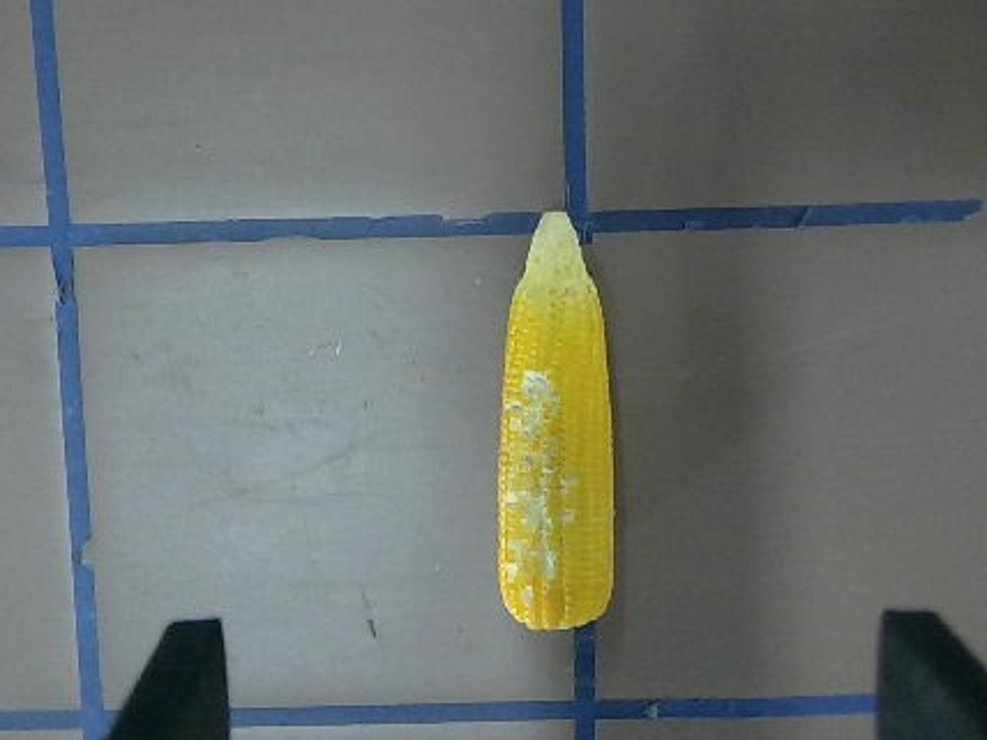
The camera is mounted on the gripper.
Is the corn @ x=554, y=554 located on the left relative to the gripper in this image? (yes/no) no
How far must I push the gripper forward so the fingertips line up with the corn in millimeters? 306 millimetres
